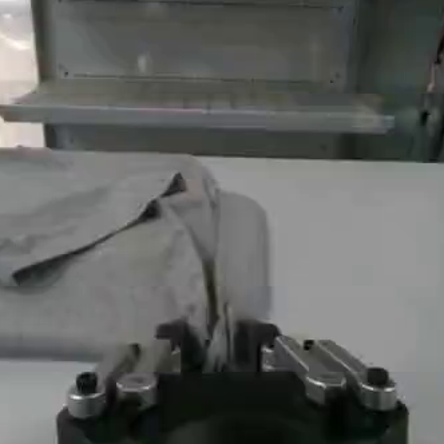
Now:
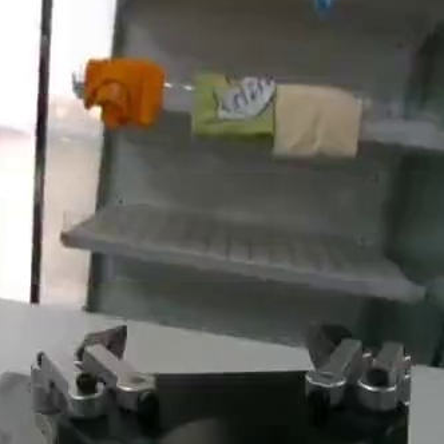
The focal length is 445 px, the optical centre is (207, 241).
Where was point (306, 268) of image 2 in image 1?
[269, 111]
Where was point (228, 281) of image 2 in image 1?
[193, 147]
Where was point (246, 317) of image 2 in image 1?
hidden
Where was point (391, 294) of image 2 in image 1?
[359, 130]
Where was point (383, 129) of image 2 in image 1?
out of view
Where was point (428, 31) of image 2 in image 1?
out of view
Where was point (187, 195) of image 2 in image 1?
[138, 57]
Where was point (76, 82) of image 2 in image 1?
out of view
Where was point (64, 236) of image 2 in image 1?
[3, 109]
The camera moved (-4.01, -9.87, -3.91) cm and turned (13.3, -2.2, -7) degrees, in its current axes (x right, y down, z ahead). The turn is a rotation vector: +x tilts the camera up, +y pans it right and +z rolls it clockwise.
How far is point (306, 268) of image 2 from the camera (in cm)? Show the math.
In image 1: (269, 111)
Lens distortion: small
Corrected for the turn = (269, 111) rotated by (-13.3, 2.2, 7) degrees = (293, 226)
Shift in y = 226 − 268 = -42 px
Pixels from centre = 226 − 241 = -15 px
Depth = (focal length × move down − pixels from centre × move ahead) / shift = (445 × (-9.87) − (-15) × (-3.91)) / (-42) = (-4392.15 − 58.65) / (-42) = -4450.8 / (-42) = 106.0 cm
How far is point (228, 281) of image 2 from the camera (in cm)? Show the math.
In image 1: (193, 147)
Lens distortion: small
Corrected for the turn = (193, 147) rotated by (-13.3, 2.2, 7) degrees = (215, 251)
Shift in y = 251 − 281 = -30 px
Pixels from centre = 251 − 241 = 10 px
Depth = (focal length × move down − pixels from centre × move ahead) / shift = (445 × (-9.87) − 10 × (-3.91)) / (-30) = (-4392.15 − (-39.1)) / (-30) = -4353.05 / (-30) = 145.1 cm
